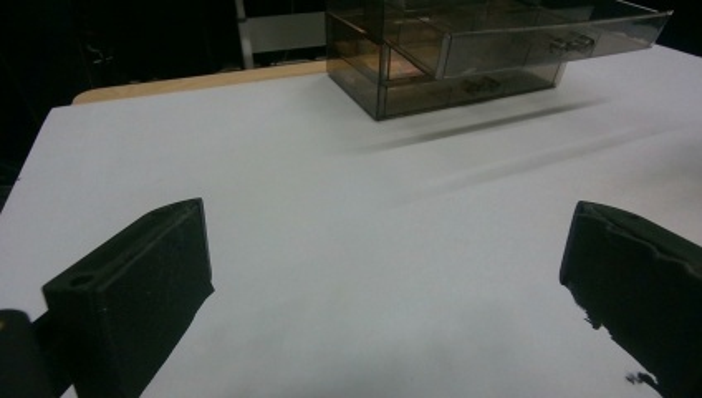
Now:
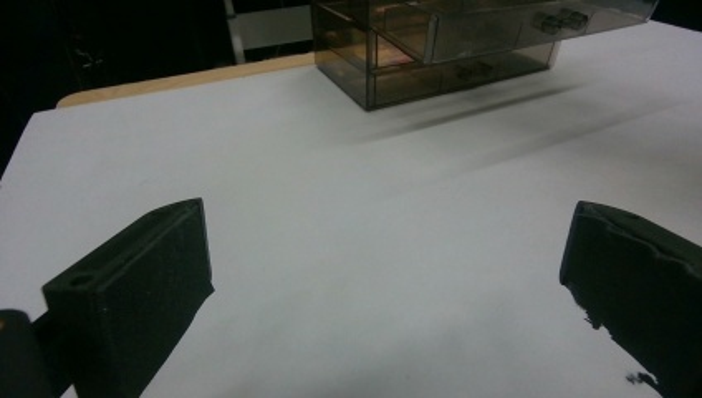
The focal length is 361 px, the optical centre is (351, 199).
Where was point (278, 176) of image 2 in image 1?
[289, 180]
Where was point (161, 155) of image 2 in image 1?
[175, 154]
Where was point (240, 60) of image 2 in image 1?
[249, 63]
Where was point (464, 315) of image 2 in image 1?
[466, 322]
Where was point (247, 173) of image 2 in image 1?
[259, 175]
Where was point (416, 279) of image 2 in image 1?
[420, 285]
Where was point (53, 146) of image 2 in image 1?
[71, 141]
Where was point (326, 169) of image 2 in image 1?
[336, 176]
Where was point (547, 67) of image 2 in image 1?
[552, 85]
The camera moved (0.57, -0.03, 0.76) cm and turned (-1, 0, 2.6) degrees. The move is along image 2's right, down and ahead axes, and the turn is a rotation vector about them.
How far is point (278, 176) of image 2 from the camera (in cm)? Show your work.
In image 1: (289, 180)
Lens distortion: small
Without the rotation = (289, 180) rotated by (1, 0, -2.6) degrees = (288, 177)
Parallax in x = 288 − 278 = 10 px
Pixels from centre = 288 − 351 = -63 px
Depth = (focal length × move right − pixels from centre × move ahead) / parallax = (361 × 0.57 − (-63) × 0.76) / 10 = (205.77 − (-47.88)) / 10 = 253.65 / 10 = 25.4 cm
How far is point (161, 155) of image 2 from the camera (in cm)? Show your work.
In image 1: (175, 154)
Lens distortion: small
Without the rotation = (175, 154) rotated by (1, 0, -2.6) degrees = (173, 156)
Parallax in x = 173 − 161 = 12 px
Pixels from centre = 173 − 351 = -178 px
Depth = (focal length × move right − pixels from centre × move ahead) / parallax = (361 × 0.57 − (-178) × 0.76) / 12 = (205.77 − (-135.28)) / 12 = 341.05 / 12 = 28.4 cm
